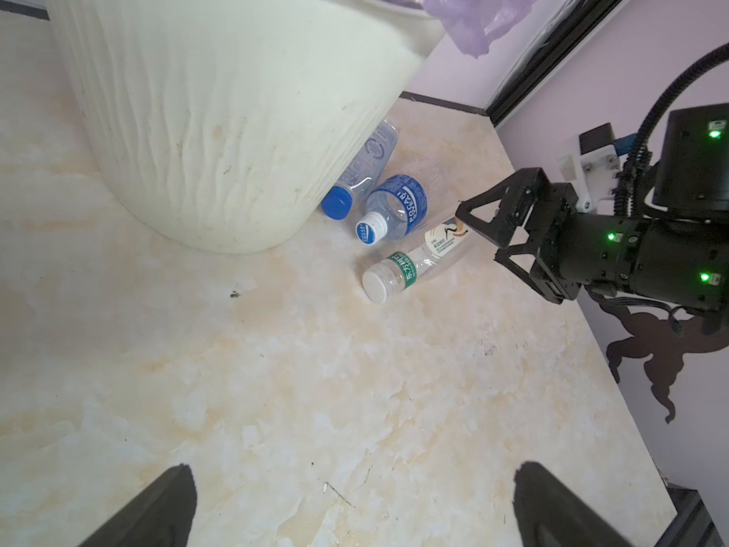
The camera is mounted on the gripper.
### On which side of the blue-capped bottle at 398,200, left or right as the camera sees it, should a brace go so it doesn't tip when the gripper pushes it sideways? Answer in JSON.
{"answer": "right"}

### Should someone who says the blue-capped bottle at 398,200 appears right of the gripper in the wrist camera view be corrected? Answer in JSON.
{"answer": "no"}

